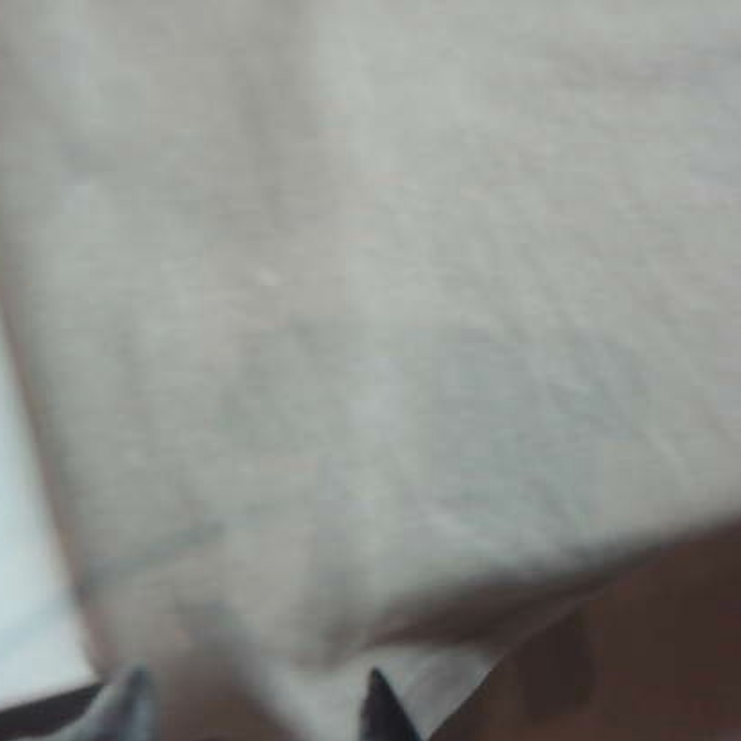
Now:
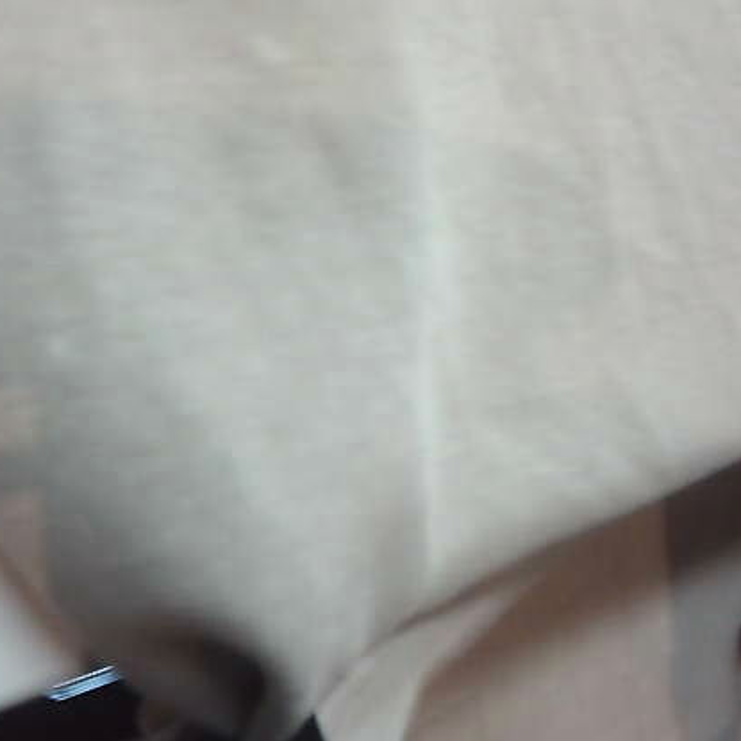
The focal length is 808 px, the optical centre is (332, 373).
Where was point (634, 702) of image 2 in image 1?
out of view
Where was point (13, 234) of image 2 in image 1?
[122, 389]
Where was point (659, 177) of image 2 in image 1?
[571, 334]
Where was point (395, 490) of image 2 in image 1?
[365, 552]
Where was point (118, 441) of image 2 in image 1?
[179, 512]
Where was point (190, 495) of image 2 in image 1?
[223, 548]
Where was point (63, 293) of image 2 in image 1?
[149, 422]
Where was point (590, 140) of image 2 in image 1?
[512, 311]
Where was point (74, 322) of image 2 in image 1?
[155, 439]
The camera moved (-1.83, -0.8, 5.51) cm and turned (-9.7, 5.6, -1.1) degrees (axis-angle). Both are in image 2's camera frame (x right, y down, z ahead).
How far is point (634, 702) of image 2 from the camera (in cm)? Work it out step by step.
Match in image 1: out of view, so can't triangulate
Depth by eye ≈ 123.5 cm
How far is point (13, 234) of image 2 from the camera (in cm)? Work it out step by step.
Match in image 1: (122, 389)
Lens distortion: small
With the camera's turn undone = (122, 389) rotated by (9.7, -5.6, 1.1) degrees = (33, 245)
Disparity in x = 33 - 13 = 20 px
Pixels from centre = 33 - 332 = -299 px
Depth = (focal length * move right - pixels from centre * move ahead) / disparity = (808 * (-1.83) - (-299) * 5.51) / 20 = (-1478.64 - (-1647.49)) / 20 = 168.85 / 20 = 8.4 cm
